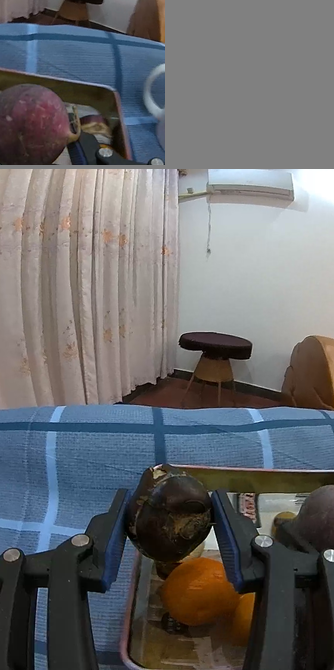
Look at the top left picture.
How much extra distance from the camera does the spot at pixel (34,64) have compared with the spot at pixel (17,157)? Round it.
Around 12 cm deeper.
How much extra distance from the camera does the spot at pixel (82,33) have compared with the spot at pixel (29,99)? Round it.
Around 14 cm deeper.
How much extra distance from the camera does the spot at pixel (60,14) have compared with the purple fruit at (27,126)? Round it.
Around 181 cm deeper.
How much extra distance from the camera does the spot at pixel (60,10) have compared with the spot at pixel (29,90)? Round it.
Around 179 cm deeper.
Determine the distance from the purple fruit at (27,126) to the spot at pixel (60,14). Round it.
Just about 197 cm.
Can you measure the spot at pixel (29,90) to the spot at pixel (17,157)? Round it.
I'd say 3 cm.
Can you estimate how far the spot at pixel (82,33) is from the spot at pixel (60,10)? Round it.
About 181 cm, straight-line.
